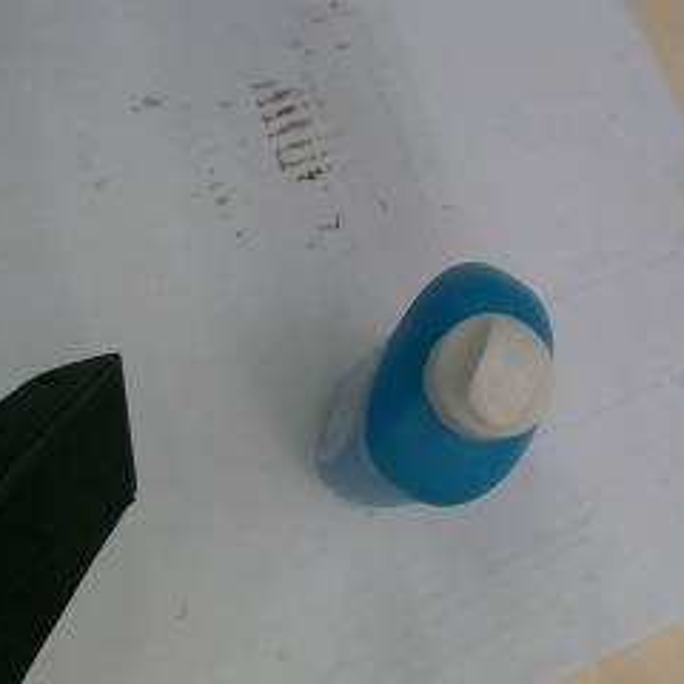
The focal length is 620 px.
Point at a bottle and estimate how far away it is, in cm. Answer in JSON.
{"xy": [443, 403], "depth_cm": 16.1}
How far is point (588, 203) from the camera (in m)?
0.398
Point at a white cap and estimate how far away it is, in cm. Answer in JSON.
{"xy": [488, 371], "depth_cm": 15.3}
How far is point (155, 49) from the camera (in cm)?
37.5
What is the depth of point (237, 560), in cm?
31.8
